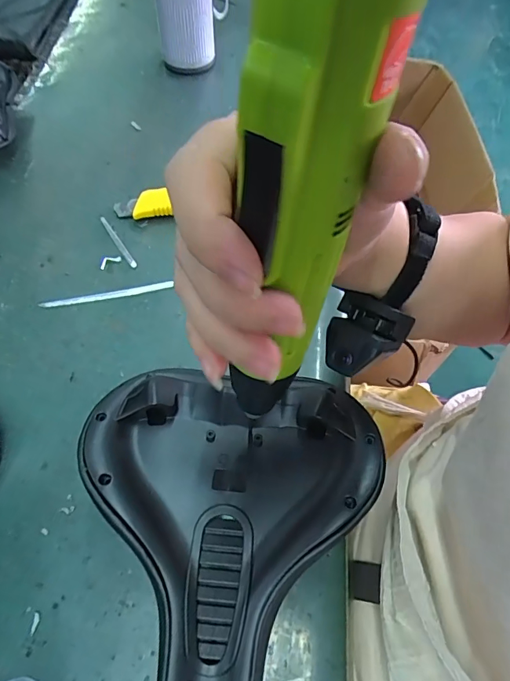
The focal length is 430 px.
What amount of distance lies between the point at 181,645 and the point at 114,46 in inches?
28.99

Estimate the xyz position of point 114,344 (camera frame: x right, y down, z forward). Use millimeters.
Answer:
(-125, 3, 384)

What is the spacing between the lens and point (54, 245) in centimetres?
43.7

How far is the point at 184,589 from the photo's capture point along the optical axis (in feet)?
0.81

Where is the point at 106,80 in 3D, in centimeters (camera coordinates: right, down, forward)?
(-20.0, -35.1, 58.5)

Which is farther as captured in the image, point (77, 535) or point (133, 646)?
point (77, 535)

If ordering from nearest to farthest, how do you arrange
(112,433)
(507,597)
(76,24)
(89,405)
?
(507,597) < (112,433) < (89,405) < (76,24)

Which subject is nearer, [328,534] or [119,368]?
[328,534]

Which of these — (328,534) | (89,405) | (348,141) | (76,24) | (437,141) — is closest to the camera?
(348,141)

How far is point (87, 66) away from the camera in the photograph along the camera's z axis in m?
0.60

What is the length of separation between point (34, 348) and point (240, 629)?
0.28 meters

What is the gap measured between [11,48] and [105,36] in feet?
0.46

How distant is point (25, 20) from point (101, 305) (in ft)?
1.68

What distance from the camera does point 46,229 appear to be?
447 millimetres

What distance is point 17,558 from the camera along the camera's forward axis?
11.71 inches

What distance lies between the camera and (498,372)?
20.3 cm

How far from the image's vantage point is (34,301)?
0.40m

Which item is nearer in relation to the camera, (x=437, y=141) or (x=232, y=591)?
(x=232, y=591)

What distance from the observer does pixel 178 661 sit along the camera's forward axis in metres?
0.23

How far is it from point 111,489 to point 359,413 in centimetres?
16.6

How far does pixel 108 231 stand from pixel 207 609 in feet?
1.16

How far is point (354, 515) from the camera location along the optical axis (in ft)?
0.83

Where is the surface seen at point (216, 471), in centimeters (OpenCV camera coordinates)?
(-2.5, 8.5, 28.0)
